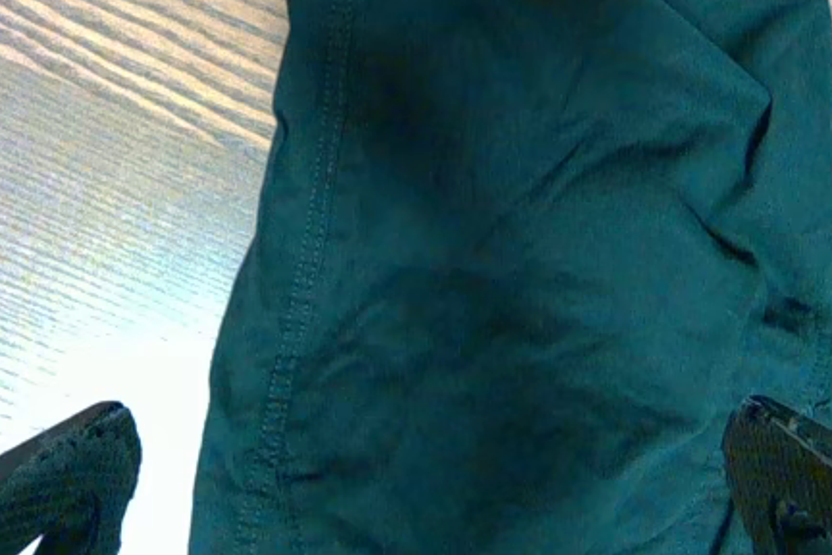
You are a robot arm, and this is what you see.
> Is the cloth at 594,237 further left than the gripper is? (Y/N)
N
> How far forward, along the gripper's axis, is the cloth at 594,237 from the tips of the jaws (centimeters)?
around 18.5 cm
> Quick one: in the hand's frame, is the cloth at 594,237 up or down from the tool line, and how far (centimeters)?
down 6.7 cm
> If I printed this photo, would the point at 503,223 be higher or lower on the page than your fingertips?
higher
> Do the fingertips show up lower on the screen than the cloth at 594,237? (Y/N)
Y
